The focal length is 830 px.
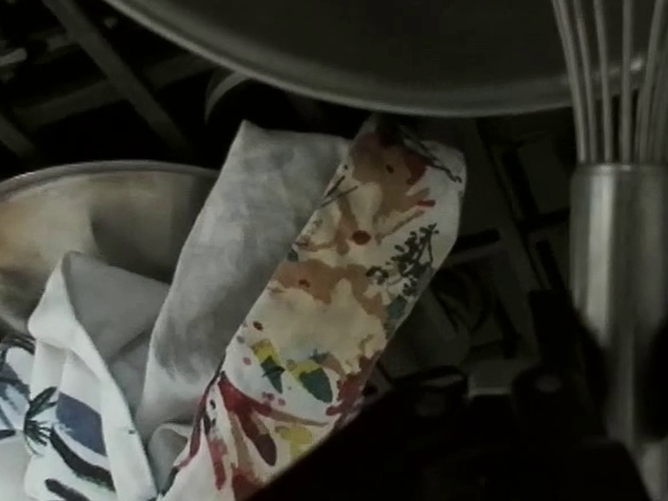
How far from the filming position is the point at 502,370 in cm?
48.4

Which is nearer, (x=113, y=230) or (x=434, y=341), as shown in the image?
(x=113, y=230)

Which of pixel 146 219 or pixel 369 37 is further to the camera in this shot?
pixel 146 219

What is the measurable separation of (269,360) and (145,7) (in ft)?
0.574

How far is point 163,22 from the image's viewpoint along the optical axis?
0.161m

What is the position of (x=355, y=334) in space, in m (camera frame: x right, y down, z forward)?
(0.009, 0.032, 0.323)

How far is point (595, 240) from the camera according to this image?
0.483ft

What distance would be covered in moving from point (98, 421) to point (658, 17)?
27.4 cm

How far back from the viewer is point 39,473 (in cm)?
34.8

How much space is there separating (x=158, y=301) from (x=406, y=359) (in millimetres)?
167

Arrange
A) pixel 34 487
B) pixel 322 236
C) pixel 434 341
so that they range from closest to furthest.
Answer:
pixel 322 236 → pixel 34 487 → pixel 434 341

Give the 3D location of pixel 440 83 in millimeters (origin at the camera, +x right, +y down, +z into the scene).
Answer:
(23, -35, 176)

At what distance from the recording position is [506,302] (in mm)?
430

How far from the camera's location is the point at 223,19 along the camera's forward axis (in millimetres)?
166

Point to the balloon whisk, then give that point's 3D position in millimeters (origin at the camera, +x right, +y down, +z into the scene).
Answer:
(624, 227), at (52, -4, 144)

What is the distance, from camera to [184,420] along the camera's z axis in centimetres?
32.2

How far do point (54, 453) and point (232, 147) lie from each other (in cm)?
14.0

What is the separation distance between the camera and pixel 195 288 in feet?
1.038
